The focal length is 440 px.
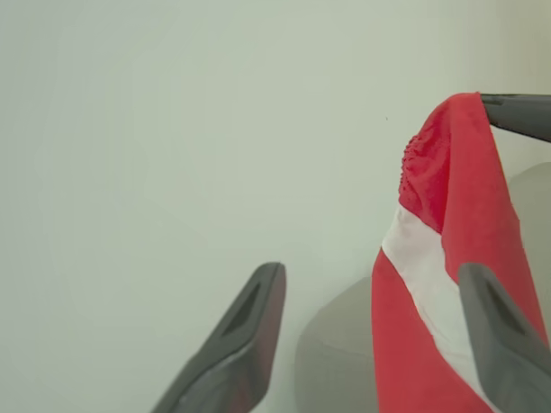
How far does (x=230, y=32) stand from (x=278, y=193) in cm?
22.5

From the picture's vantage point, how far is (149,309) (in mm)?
575

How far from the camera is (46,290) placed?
515 mm

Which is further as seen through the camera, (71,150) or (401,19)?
(401,19)

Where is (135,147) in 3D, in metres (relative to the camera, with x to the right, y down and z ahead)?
(-0.155, -0.068, 0.554)

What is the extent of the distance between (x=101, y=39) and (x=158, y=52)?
6.1 cm

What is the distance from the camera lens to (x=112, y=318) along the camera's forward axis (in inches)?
21.69

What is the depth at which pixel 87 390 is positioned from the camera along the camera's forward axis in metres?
0.54

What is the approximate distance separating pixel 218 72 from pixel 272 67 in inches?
3.32

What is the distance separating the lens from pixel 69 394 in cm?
52.9

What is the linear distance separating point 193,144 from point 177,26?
0.14m

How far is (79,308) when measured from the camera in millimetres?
533

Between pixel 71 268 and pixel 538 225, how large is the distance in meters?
0.70

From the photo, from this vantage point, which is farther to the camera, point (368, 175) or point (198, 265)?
point (368, 175)

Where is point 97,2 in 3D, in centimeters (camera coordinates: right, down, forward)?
(-18.5, -21.7, 51.8)

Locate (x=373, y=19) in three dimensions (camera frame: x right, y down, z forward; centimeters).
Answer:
(16.7, -32.6, 75.1)

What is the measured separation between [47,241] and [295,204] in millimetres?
318

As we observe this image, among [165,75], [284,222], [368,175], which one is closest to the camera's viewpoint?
[165,75]

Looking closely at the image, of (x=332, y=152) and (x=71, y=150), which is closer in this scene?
(x=71, y=150)

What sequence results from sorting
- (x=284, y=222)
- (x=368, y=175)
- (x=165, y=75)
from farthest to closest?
(x=368, y=175) > (x=284, y=222) > (x=165, y=75)

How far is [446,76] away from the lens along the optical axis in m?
0.89

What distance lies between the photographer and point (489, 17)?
3.248 feet

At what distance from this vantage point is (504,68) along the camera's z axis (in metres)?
1.05
